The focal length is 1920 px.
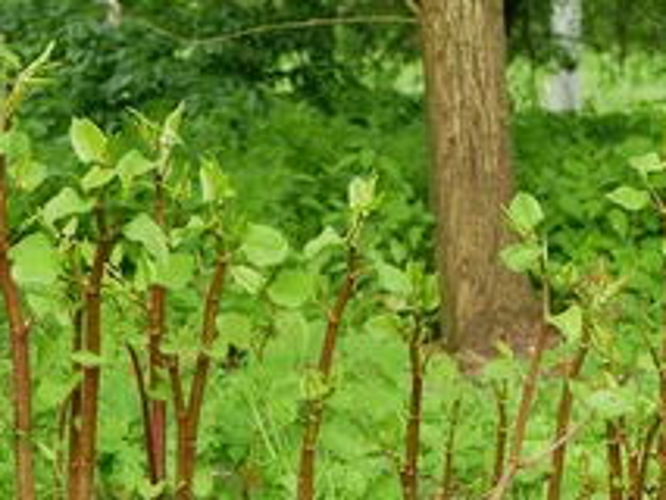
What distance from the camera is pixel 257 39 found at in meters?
9.55

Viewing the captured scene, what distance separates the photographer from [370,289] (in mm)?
7524

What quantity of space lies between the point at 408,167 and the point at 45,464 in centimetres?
349

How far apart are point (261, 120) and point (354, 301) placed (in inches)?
77.9

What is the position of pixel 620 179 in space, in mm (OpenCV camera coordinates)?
(1167, -284, 7853)

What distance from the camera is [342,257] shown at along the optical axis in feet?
26.0

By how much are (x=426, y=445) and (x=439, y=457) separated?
0.08 meters

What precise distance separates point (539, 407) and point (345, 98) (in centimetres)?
434

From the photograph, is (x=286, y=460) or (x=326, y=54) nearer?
(x=286, y=460)

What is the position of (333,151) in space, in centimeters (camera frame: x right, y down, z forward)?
(0, -44, 861)

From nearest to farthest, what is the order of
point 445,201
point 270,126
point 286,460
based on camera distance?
point 286,460
point 445,201
point 270,126

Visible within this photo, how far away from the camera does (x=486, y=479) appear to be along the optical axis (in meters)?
4.49

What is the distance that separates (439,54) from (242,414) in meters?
2.37

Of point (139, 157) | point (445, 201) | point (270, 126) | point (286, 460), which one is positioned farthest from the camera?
point (270, 126)

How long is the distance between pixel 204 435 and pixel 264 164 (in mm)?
3440

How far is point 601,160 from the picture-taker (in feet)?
26.8

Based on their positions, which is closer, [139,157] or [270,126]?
[139,157]

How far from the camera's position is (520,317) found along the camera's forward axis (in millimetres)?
7139

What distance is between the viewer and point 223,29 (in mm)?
9407

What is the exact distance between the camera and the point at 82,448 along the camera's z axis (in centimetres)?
321

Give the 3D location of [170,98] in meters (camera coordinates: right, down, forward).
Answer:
(-0.79, -0.73, 9.39)

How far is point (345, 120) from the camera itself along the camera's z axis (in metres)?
9.22

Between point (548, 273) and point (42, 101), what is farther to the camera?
point (42, 101)
